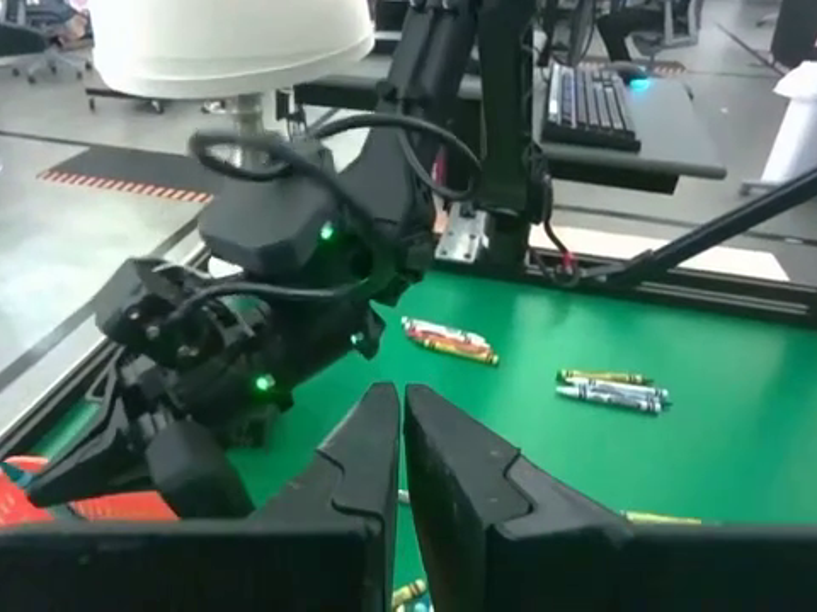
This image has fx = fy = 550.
**Question:** Where is the orange tray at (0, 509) left-right relative to the gripper fingers, and how far, in cm? A rough figure will do.
**Answer:** Just about 26 cm to the left.

**Question:** I need the approach-axis distance from the fingertips to the orange tray. I need it in cm. A rough figure will do.
**Answer:** 21 cm.

**Question:** tell me up or down in the wrist image to point at the orange tray
**Answer:** Move the hand down.

